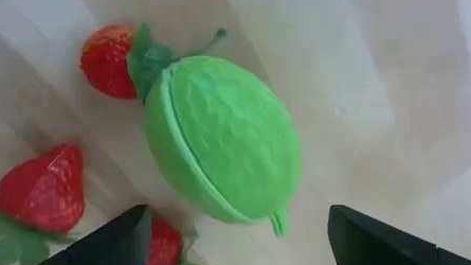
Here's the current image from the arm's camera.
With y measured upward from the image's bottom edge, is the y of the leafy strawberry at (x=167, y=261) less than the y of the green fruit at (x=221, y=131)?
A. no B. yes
B
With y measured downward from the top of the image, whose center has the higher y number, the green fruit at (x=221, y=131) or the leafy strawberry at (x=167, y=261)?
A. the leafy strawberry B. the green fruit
A
